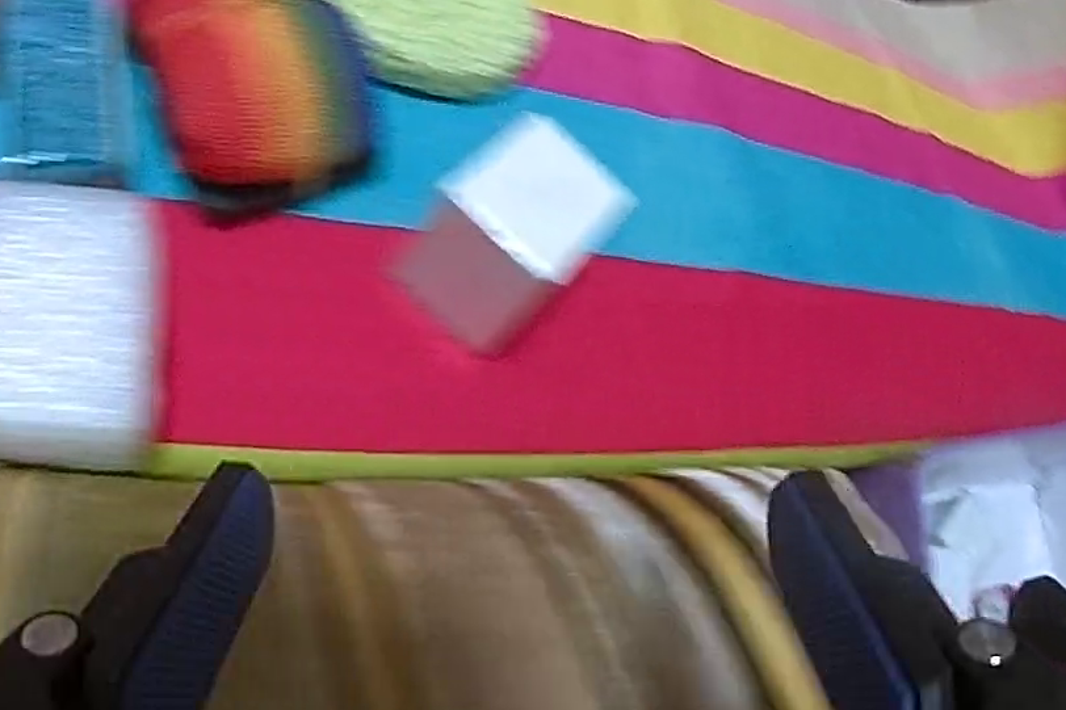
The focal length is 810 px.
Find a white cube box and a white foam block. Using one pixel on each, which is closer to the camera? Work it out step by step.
White cube box: at (511, 230), depth ≈ 18.6 cm
White foam block: at (45, 335), depth ≈ 14.0 cm
Depths: 14.0 < 18.6
Closer: white foam block
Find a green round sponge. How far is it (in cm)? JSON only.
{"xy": [432, 7], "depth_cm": 25.2}
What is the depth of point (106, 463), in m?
0.145
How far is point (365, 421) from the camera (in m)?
0.194
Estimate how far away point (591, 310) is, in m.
0.240
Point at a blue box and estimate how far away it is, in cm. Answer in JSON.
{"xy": [64, 85], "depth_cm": 16.9}
